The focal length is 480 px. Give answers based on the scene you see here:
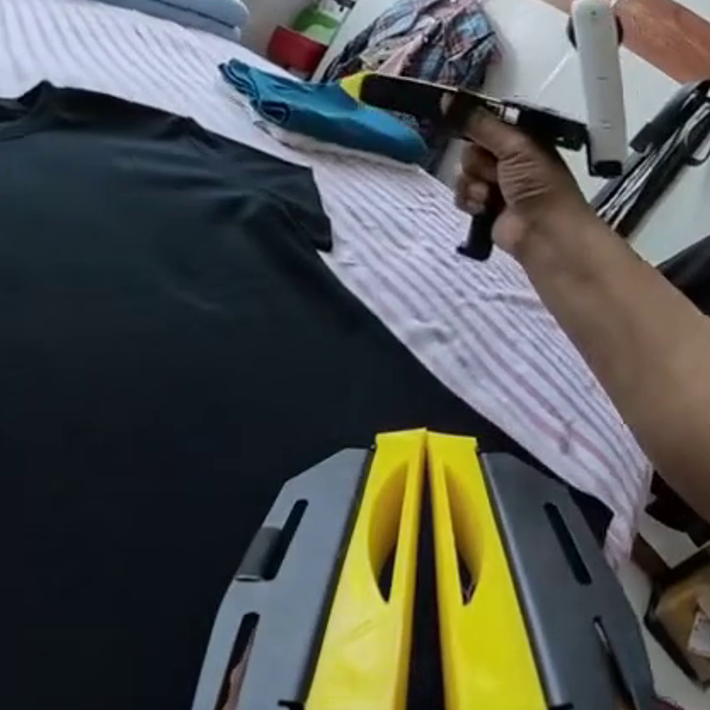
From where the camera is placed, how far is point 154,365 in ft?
1.019

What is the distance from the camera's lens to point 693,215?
4.722 ft

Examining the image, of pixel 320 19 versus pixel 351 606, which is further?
pixel 320 19

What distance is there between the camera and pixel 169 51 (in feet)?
3.314

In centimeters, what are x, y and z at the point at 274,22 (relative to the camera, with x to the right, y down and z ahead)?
(-50.8, -195.5, 247.9)

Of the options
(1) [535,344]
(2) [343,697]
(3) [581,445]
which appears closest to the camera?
(2) [343,697]

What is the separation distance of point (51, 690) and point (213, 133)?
0.680 metres

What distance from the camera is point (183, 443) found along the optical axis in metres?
0.274

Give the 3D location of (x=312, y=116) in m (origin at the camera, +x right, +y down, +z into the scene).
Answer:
(-0.083, -0.429, 0.818)

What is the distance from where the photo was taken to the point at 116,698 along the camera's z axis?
0.505ft

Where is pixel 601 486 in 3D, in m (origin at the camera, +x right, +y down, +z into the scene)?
(0.281, 0.143, 0.482)

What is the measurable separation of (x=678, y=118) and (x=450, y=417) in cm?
167.6

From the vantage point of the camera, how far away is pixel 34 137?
1.469 feet

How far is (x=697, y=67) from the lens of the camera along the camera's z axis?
4.299ft

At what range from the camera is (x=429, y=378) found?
44.0 cm

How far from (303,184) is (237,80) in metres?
0.452

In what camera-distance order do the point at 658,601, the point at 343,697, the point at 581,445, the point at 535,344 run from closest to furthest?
the point at 343,697, the point at 581,445, the point at 535,344, the point at 658,601

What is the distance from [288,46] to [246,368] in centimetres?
281.4

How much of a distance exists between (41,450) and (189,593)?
0.366 ft

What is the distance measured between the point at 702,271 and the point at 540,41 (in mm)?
1125

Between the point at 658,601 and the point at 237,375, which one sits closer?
the point at 237,375

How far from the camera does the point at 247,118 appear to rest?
86.7 cm

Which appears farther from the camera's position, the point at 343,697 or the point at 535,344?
the point at 535,344
